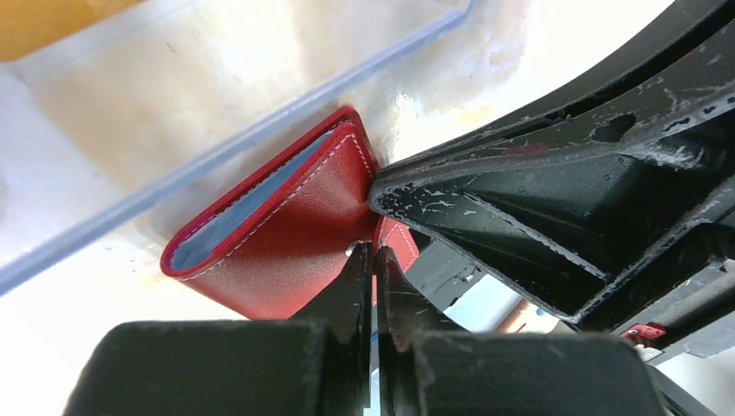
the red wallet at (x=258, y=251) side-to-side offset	left by 39 millimetres
